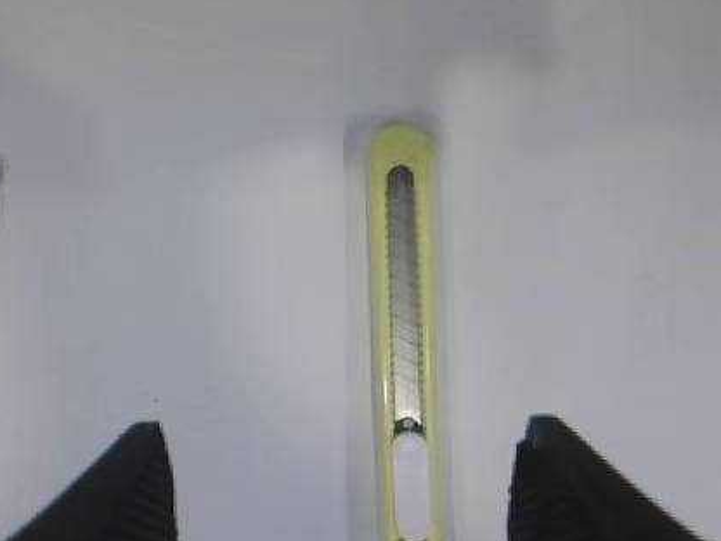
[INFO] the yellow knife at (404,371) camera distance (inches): 8.2
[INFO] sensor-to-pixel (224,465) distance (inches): 8.7
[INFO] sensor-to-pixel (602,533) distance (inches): 3.4
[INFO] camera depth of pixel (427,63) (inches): 7.9
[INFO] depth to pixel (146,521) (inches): 4.0
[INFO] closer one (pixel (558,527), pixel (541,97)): pixel (558,527)
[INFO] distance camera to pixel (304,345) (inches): 8.4
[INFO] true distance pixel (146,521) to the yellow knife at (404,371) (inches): 4.5
